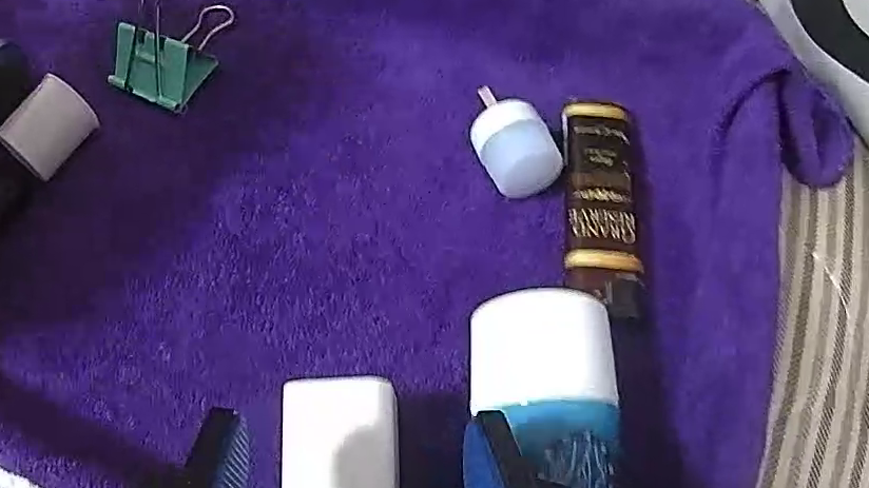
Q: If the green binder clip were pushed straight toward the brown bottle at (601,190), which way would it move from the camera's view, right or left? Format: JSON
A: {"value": "right"}
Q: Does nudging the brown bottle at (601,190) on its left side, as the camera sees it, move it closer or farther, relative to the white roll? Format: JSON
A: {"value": "farther"}
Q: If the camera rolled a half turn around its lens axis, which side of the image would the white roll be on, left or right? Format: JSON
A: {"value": "right"}
